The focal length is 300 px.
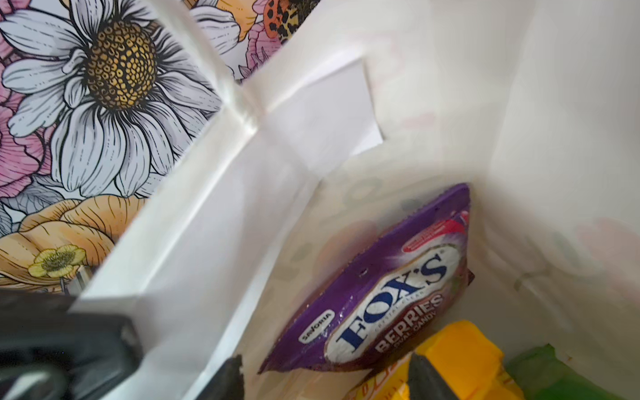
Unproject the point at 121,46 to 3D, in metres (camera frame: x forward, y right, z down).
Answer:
(0.372, -0.241, -0.175)

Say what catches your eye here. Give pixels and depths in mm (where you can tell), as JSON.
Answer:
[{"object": "purple packet", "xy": [378, 289], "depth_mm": 178}, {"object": "yellow packet", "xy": [461, 358]}]

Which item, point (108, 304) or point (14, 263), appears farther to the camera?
point (14, 263)

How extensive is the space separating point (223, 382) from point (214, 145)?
5.8cm

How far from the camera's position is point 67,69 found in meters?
0.350

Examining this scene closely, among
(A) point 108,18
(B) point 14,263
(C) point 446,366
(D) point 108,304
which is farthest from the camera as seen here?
(B) point 14,263

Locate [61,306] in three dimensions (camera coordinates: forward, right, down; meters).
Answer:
(0.067, -0.057, 0.022)

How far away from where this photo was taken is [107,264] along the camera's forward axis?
0.223 ft

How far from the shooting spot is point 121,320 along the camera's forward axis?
0.068 m

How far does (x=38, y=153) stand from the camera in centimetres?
37.3

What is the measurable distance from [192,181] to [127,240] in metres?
0.019

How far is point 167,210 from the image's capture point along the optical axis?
69mm

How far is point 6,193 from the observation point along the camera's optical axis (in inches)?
14.64

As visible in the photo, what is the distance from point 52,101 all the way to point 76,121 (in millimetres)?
30

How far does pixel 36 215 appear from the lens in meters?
0.406

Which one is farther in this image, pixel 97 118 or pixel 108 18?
pixel 97 118

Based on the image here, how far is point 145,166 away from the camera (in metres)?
0.471
